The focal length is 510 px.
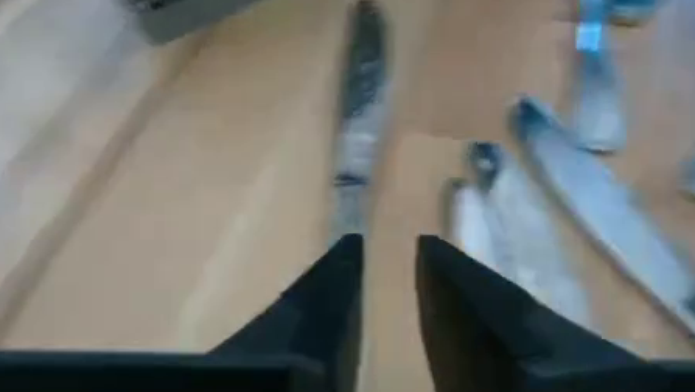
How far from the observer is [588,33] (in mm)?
236

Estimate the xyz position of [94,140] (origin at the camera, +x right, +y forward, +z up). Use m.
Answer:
(-0.123, 0.240, 0.027)

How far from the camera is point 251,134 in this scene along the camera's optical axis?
0.752ft

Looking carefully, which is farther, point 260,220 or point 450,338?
point 260,220

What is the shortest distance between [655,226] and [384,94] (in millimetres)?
120

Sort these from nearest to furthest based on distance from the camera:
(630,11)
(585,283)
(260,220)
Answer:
1. (585,283)
2. (260,220)
3. (630,11)

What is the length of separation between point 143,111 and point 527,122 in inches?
7.13

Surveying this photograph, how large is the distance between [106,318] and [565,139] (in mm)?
190

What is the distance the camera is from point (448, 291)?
80mm

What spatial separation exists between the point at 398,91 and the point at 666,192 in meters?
0.114

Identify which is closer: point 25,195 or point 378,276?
point 378,276

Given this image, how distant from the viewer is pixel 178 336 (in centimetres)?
17.8

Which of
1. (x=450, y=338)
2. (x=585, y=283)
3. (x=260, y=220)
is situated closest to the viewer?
(x=450, y=338)

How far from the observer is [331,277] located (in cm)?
8.2

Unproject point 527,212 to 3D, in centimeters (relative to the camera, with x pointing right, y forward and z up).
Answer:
(6.6, 18.6, -0.6)

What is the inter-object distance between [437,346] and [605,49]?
20.1 cm

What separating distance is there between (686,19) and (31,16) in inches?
14.70

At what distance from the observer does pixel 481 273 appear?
0.083 m

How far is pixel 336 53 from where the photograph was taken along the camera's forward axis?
0.253 meters

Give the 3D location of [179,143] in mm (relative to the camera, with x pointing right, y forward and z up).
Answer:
(-78, 232, 24)

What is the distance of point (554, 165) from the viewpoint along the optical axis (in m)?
0.196

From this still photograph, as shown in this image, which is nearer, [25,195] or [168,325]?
[168,325]

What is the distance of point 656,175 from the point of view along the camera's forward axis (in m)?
0.192
